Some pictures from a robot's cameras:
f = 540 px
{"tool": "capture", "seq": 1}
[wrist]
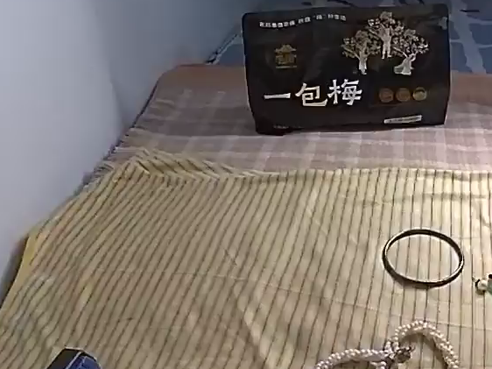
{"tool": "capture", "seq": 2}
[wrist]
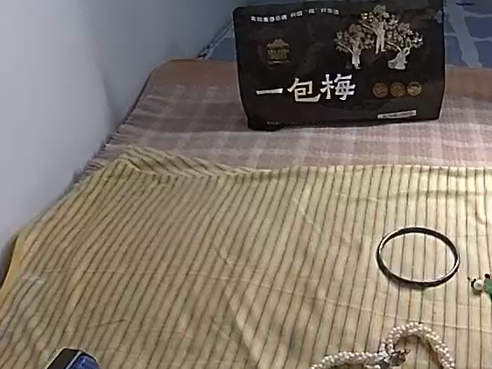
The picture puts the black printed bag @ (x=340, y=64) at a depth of 23.5 inches.
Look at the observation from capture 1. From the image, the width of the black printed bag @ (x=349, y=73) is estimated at 5.7 inches.
